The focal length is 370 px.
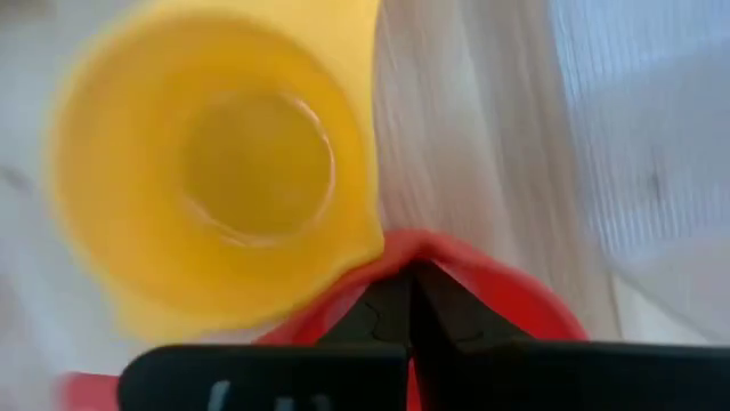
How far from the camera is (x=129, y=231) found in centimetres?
13.2

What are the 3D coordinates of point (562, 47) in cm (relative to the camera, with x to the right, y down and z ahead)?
(6.8, -5.6, 12.9)

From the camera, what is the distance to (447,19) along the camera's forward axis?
0.127 m

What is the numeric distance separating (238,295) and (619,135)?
150 mm

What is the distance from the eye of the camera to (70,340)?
141 mm

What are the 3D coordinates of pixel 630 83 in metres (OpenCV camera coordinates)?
(0.094, -0.044, 0.131)

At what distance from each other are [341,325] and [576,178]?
11.2 cm

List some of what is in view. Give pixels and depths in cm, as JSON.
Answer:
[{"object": "yellow cup", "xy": [217, 160], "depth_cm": 13.1}]

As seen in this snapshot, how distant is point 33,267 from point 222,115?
93mm

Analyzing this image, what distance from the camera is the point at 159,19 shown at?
0.115 meters

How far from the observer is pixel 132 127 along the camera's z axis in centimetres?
12.7

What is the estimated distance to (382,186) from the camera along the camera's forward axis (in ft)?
0.441

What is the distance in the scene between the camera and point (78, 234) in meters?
0.131

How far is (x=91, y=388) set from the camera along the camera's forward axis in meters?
0.143

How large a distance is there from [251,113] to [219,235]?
0.046m
